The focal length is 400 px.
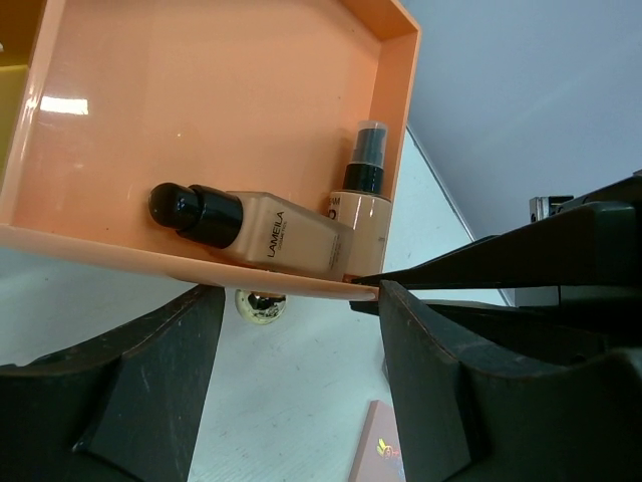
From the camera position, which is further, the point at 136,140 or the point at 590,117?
the point at 590,117

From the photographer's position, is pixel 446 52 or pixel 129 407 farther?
pixel 446 52

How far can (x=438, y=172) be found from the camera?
602mm

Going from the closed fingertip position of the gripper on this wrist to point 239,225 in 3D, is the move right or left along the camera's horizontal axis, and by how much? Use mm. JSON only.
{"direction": "left", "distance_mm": 25}

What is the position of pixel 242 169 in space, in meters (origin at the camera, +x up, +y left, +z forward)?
(0.036, 0.034, 0.188)

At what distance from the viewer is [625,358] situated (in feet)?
0.118

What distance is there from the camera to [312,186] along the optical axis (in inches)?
8.71

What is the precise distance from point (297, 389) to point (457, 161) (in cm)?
42.7

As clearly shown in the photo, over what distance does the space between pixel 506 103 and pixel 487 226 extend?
170 mm

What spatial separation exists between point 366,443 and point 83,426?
0.307 m

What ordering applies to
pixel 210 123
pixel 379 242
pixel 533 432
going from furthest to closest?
1. pixel 379 242
2. pixel 210 123
3. pixel 533 432

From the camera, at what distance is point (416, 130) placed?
0.625m

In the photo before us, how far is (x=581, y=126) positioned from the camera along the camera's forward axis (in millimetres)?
464

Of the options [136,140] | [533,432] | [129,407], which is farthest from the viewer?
[136,140]

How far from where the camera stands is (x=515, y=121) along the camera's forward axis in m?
0.517

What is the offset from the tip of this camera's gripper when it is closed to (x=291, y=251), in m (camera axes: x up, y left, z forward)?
(0.014, 0.005, 0.027)

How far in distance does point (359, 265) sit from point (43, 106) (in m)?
0.149

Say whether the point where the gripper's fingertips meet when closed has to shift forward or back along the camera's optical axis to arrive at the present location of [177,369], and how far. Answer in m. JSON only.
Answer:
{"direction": "back", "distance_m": 0.046}

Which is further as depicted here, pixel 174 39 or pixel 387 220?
pixel 387 220

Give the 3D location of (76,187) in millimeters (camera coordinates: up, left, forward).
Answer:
(20, 84, 138)

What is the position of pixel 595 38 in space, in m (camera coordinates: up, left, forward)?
(0.230, -0.315, 0.436)

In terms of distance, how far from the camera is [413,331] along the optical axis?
98 millimetres

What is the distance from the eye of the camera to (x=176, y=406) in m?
0.103

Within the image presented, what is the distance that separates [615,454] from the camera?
0.038m

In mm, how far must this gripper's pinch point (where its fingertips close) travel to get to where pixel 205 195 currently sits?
51

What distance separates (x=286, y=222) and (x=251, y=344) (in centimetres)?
17.3

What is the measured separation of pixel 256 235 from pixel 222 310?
3.3 centimetres
